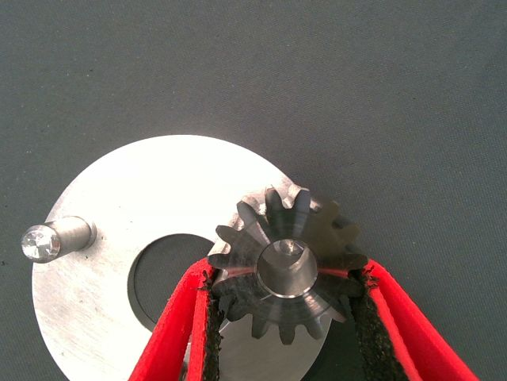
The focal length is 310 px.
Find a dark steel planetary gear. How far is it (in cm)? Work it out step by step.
Position in the image: (310, 246)
Opposite edges: (274, 324), (304, 189)
Span in the image = √((304 - 274)² + (324 - 189)²) = 138 px
Physical span ≈ 3.6 cm
Distance = focal length × physical span / span in the image = 310 × 3.6 / 138 = 8.1 cm
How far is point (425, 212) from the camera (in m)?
0.140
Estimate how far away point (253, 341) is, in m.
0.135
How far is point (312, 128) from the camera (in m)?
0.136
